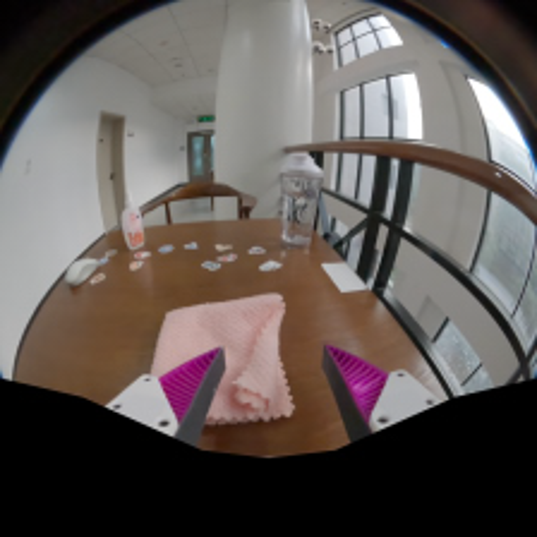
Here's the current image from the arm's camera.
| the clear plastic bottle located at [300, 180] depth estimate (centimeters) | 38.7 |
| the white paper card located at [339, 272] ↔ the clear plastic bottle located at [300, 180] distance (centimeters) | 19.4 |
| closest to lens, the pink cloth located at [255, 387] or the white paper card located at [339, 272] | pink cloth |
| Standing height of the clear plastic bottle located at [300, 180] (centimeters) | 19.5 |
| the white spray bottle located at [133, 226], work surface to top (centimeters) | 12.2 |
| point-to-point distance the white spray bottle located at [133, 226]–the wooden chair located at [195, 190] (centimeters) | 75.2 |
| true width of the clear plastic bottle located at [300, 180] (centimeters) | 7.5 |
